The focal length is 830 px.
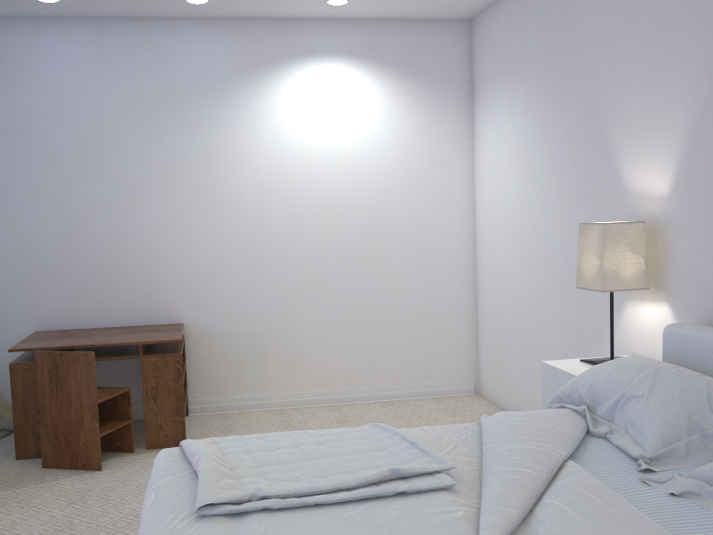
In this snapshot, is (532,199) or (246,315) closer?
(532,199)

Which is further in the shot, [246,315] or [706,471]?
[246,315]

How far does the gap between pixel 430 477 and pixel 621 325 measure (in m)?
1.83

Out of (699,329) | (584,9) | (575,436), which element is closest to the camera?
(575,436)

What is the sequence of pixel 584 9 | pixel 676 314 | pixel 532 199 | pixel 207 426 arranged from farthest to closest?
pixel 207 426
pixel 532 199
pixel 584 9
pixel 676 314

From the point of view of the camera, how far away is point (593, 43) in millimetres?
3841

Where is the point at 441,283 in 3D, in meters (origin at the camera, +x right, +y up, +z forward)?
(0.57, -0.11, 5.58)

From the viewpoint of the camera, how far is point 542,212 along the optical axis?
449 centimetres

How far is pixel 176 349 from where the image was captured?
4696mm

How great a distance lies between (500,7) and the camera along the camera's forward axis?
498cm

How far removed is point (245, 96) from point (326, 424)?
2116 millimetres

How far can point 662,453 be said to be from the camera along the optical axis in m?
2.38

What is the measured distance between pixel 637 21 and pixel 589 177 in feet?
2.49

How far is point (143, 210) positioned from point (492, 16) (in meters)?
2.46

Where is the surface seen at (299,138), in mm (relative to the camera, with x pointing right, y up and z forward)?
(-367, 830, 5354)

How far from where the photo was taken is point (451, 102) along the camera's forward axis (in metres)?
5.52

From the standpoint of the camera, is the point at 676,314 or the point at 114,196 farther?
the point at 114,196

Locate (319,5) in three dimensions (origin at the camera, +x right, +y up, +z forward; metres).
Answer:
(-0.22, 1.56, 4.99)

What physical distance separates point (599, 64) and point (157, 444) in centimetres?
300

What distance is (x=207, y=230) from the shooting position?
5.28 metres

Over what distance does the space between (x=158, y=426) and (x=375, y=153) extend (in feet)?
7.28

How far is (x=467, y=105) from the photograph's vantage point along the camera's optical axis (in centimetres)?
554

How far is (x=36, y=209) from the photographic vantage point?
5.08m
